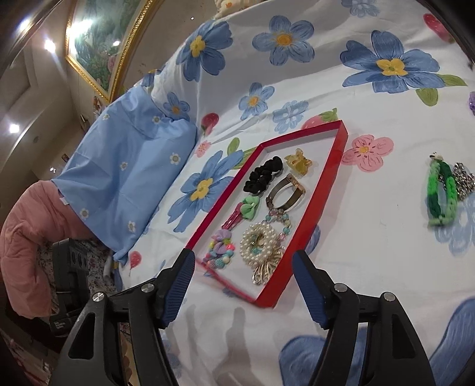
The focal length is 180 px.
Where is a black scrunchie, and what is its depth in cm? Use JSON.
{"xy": [263, 174], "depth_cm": 32.5}
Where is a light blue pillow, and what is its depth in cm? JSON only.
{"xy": [128, 178], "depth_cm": 68.9}
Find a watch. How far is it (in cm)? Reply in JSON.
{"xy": [284, 191], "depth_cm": 27.5}
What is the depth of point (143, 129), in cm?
76.5
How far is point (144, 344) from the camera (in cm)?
4.2
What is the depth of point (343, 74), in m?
0.316
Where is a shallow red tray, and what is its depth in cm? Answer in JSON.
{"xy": [341, 139], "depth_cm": 23.0}
